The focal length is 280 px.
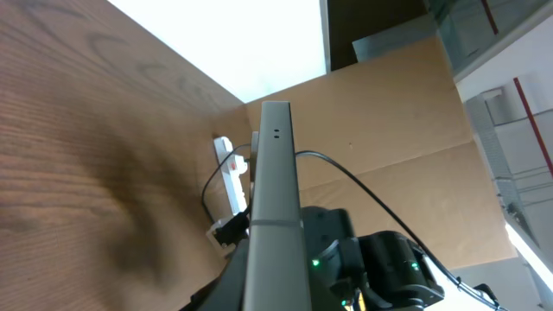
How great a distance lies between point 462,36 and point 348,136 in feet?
9.59

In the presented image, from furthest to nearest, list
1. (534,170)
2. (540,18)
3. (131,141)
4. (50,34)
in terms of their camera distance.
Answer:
(534,170) > (540,18) > (131,141) > (50,34)

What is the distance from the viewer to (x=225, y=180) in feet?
2.35

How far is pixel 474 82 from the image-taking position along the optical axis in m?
3.06

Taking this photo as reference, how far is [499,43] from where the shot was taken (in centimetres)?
252.3

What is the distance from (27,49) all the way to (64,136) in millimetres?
97

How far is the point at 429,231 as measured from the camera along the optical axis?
38.03 inches

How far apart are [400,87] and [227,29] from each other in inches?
26.28

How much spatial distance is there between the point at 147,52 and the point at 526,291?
3.79 metres

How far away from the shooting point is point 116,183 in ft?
1.21

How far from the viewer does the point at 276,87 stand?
110.1 centimetres

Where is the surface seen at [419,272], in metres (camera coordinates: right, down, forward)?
(0.146, 0.121, 0.288)

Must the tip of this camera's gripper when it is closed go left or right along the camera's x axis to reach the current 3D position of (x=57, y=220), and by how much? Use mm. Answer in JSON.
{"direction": "left", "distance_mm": 220}

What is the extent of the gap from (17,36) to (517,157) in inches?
157.88

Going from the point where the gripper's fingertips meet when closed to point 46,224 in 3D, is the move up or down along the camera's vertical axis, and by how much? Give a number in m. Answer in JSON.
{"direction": "down", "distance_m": 0.032}

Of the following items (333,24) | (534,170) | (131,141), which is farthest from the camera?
(534,170)

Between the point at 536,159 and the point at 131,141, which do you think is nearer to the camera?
the point at 131,141

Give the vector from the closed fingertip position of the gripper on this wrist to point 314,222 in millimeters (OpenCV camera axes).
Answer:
(35, 31, 178)

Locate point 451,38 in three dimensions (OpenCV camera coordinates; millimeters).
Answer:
(1984, -1351, 3194)

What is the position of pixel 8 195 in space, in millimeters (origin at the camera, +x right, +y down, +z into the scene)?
(-237, 35, 243)

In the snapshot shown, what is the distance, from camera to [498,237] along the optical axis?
3.034 ft

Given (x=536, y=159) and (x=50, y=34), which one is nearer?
(x=50, y=34)

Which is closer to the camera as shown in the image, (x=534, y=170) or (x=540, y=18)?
(x=540, y=18)

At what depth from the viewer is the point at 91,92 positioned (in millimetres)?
369

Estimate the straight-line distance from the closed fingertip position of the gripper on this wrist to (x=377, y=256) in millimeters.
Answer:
242

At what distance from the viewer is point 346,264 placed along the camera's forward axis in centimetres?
25.2

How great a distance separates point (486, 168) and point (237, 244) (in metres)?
0.98
